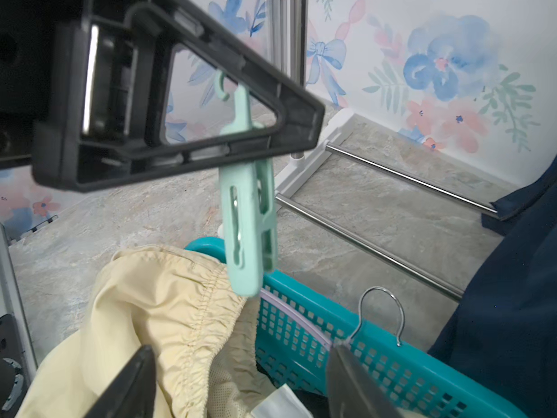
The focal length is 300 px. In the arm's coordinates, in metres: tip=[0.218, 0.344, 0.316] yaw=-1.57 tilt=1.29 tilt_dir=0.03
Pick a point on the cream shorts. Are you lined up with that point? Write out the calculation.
Cream shorts: pixel (162, 293)
Going straight down, the gripper lands: below the image
Error right in the image ≈ -0.102 m
Error up in the image ≈ 0.117 m
Image right, in the arm's axes = (cos(yaw), sin(yaw)) = (cos(-1.57), sin(-1.57)) = (0.001, -1.000)
Image up, in the arm's axes = (-sin(yaw), cos(yaw)) = (1.000, 0.001)
Move = error right × image right + error up × image up = -0.102 × (0.001, -1.000) + 0.117 × (1.000, 0.001) = (0.117, 0.102) m
New position = tip + move = (0.218, 0.344) + (0.117, 0.102) = (0.335, 0.446) m
Length of the move = √(0.117² + 0.102²) = 0.155 m
Lined up (within 0.02 m)? 0.155 ≥ 0.02, so no
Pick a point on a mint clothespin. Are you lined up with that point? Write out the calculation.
Mint clothespin: pixel (248, 218)
Going straight down, the gripper lands: below the image
Error right in the image ≈ 0.001 m
Error up in the image ≈ 0.039 m
Image right, in the arm's axes = (cos(yaw), sin(yaw)) = (cos(-1.57), sin(-1.57)) = (0.001, -1.000)
Image up, in the arm's axes = (-sin(yaw), cos(yaw)) = (1.000, 0.001)
Move = error right × image right + error up × image up = 0.001 × (0.001, -1.000) + 0.039 × (1.000, 0.001) = (0.039, -0.001) m
New position = tip + move = (0.218, 0.344) + (0.039, -0.001) = (0.257, 0.343) m
Length of the move = √(0.039² + (-0.001)²) = 0.039 m
Lined up (within 0.02 m)? 0.039 ≥ 0.02, so no
